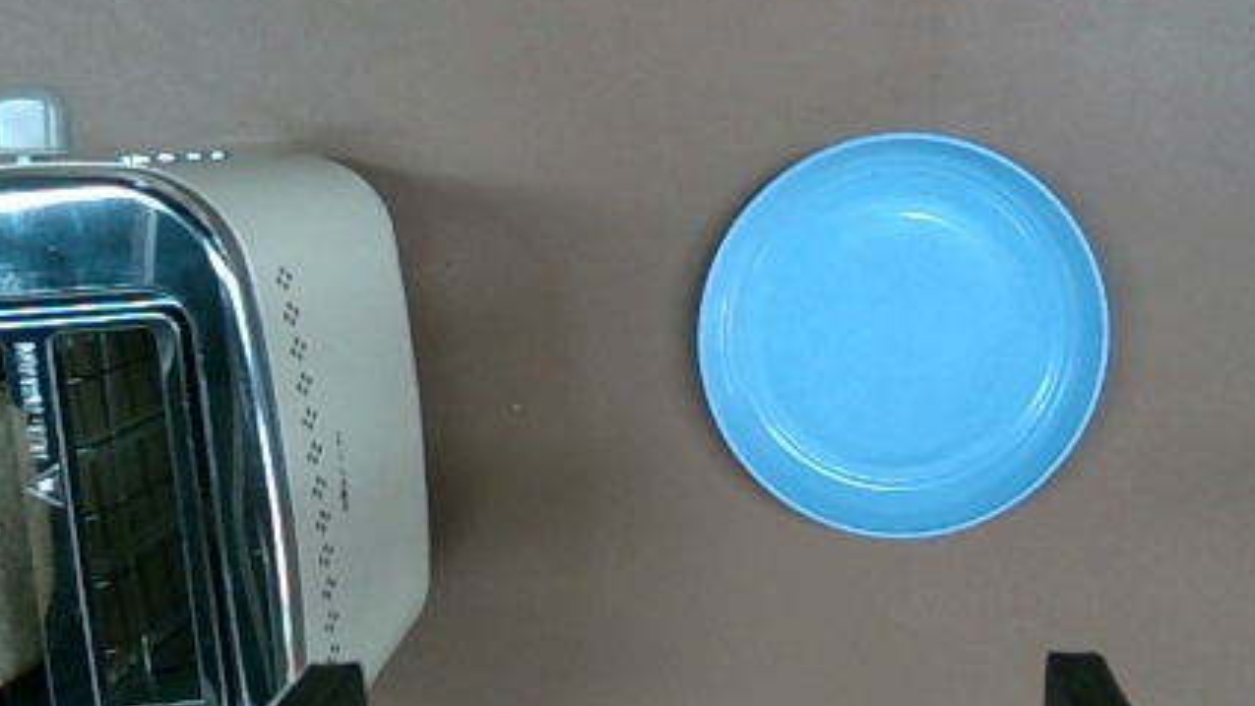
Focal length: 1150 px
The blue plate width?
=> 7.8 inches.
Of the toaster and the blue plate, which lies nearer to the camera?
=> The toaster.
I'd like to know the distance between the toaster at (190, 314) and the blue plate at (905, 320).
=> 12.5 inches.
